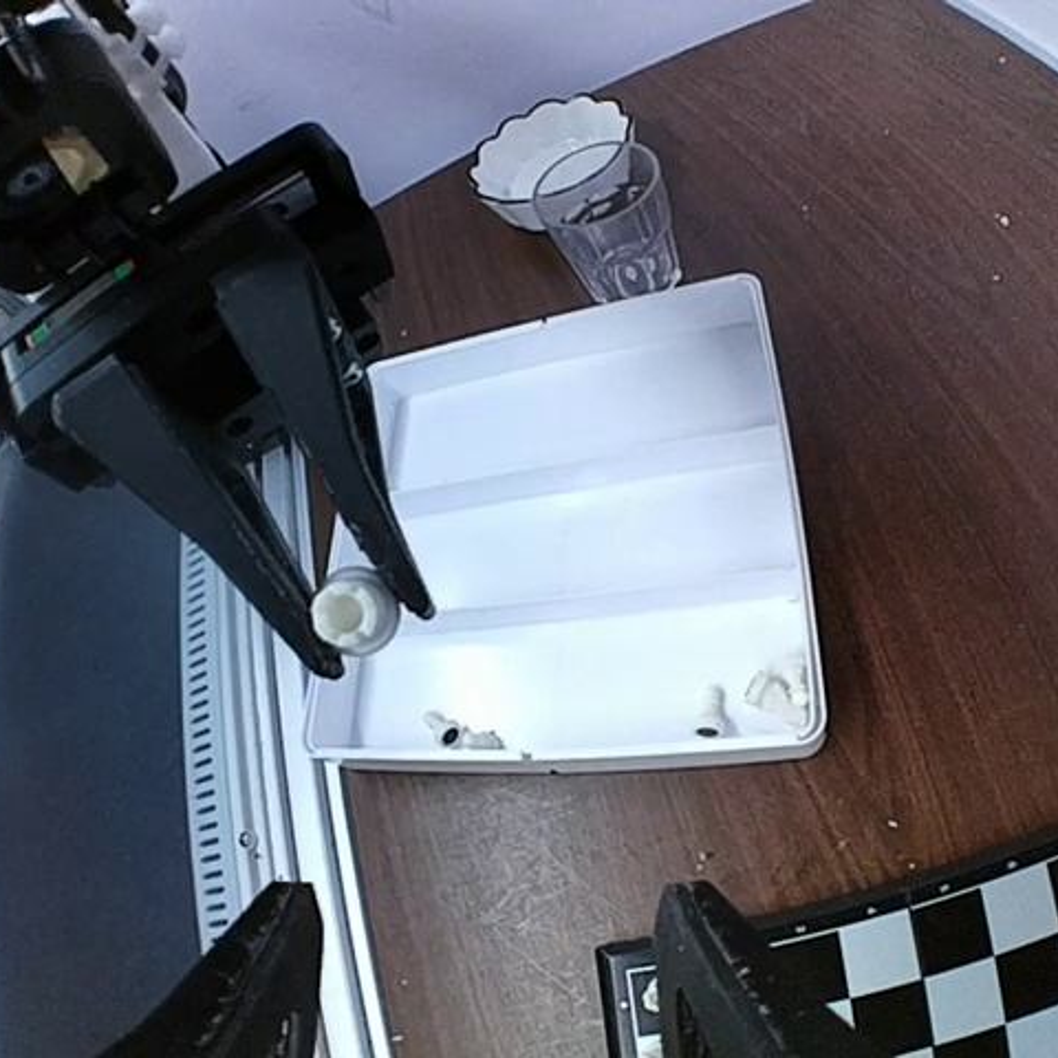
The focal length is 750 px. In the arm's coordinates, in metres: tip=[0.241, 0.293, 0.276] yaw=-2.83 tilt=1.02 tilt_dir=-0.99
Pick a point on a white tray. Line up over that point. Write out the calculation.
White tray: pixel (589, 463)
Spot straight below the gripper: (725, 915)
Offset right in the image ≈ -0.042 m
Offset up in the image ≈ 0.255 m
Image right, in the arm's axes = (cos(yaw), sin(yaw)) = (cos(-2.83), sin(-2.83)) = (-0.952, -0.307)
Image up, in the arm's axes = (-sin(yaw), cos(yaw)) = (0.307, -0.952)
Move = offset right · image right + offset up · image up = -0.042 · (-0.952, -0.307) + 0.255 · (0.307, -0.952) = (0.118, -0.230) m
Goal = tip + move = (0.241, 0.293) + (0.118, -0.230) = (0.359, 0.063) m
Distance to move = √(0.118² + (-0.230)²) = 0.259 m
Already lined up (within 0.02 m)? 0.259 ≥ 0.02, so no
